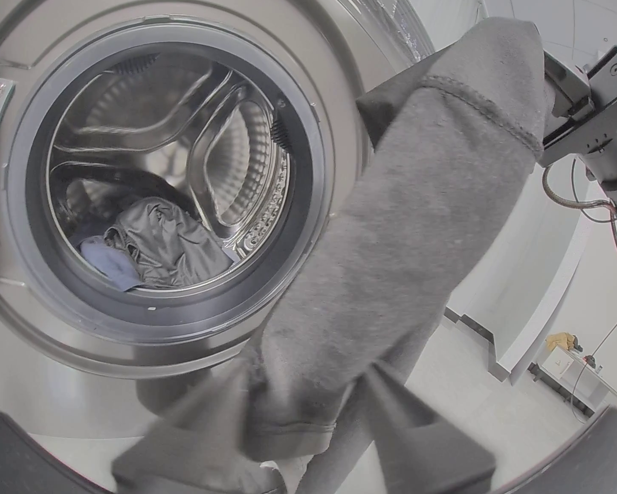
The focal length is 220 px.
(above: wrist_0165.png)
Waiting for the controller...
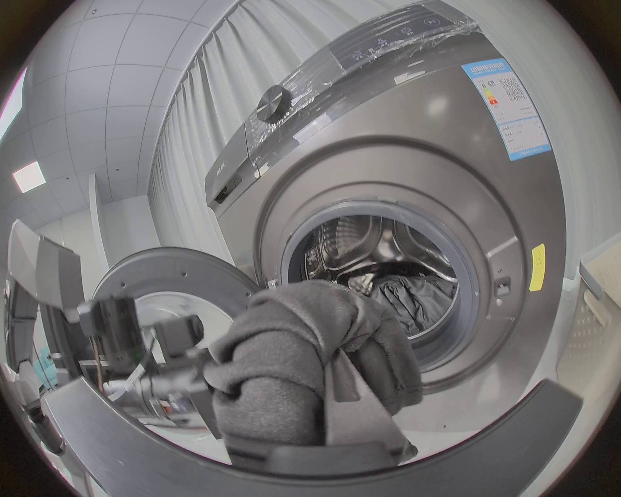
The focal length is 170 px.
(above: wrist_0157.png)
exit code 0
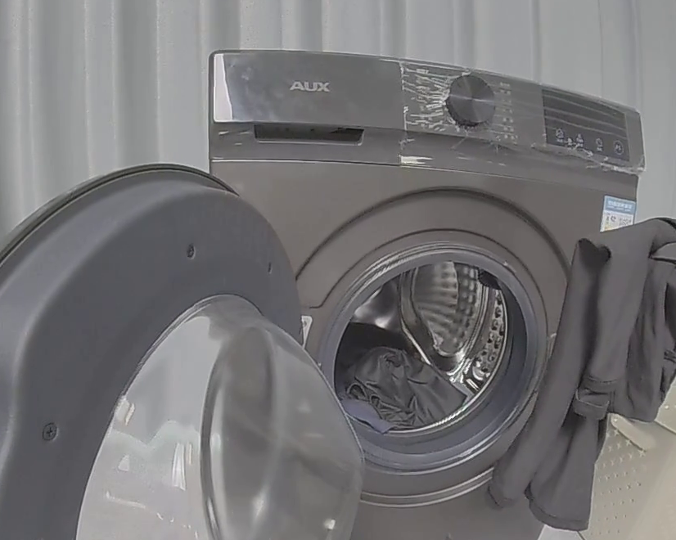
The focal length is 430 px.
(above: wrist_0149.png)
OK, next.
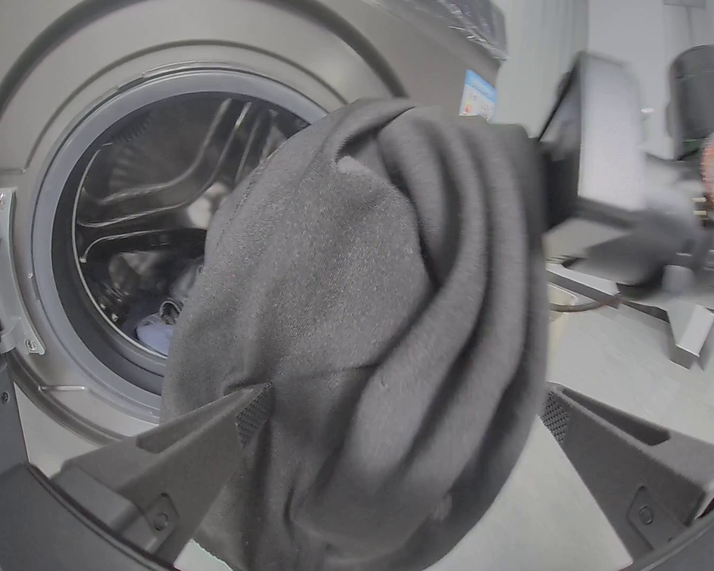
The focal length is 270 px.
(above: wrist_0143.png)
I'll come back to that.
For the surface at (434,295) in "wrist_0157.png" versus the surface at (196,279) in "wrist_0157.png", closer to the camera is the surface at (196,279) in "wrist_0157.png".
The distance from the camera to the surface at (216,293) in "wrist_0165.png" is 30.8cm.
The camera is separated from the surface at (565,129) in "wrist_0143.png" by 5.3cm.
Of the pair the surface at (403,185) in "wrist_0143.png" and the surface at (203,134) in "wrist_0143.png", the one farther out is the surface at (203,134) in "wrist_0143.png".
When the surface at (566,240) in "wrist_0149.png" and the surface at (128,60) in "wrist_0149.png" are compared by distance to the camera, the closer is the surface at (566,240) in "wrist_0149.png".
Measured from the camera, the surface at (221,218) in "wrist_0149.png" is 26.5cm away.
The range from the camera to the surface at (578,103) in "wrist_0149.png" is 54.3cm.
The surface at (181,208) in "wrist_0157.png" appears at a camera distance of 174.9cm.
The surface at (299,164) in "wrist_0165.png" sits 25.3cm from the camera.
